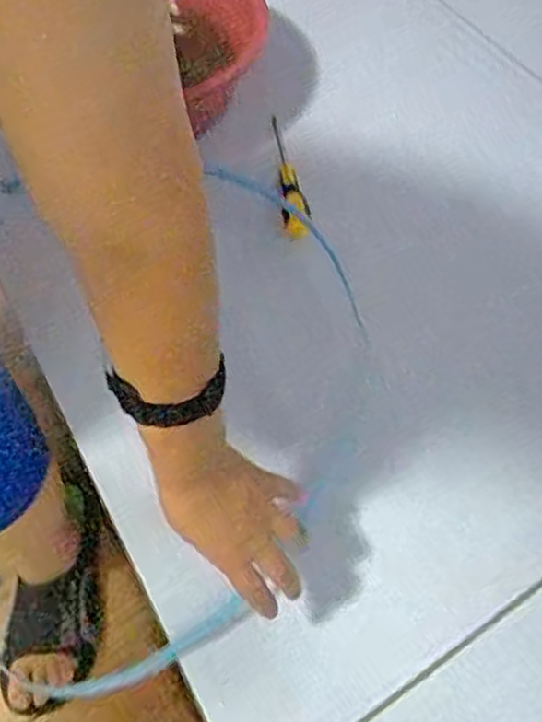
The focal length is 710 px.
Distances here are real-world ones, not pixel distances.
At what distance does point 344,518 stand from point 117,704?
1.434 ft

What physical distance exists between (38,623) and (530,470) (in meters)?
0.615

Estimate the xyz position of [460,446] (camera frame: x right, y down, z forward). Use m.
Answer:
(0.182, 0.074, 0.728)

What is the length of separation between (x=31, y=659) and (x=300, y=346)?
50.2cm

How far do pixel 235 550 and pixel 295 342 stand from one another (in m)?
0.311

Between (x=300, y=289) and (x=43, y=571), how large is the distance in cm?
48.6

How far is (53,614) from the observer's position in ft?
3.071

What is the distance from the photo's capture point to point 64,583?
94.0 centimetres

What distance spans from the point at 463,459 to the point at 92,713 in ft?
1.829

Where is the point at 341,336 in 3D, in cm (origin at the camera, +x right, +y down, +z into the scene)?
(7.5, -3.3, 77.7)

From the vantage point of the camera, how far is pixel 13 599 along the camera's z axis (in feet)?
3.074

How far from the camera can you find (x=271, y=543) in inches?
21.99

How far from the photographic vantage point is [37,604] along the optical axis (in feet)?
3.076

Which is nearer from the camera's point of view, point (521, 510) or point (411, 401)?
point (521, 510)

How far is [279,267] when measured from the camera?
2.676 feet

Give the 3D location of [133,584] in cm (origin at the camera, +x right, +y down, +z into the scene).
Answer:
(-17.1, 26.0, 92.9)

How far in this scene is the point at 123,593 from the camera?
92.9 centimetres

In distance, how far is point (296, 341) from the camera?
2.641ft

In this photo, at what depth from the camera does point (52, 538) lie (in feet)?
3.101

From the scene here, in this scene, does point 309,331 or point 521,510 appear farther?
point 309,331
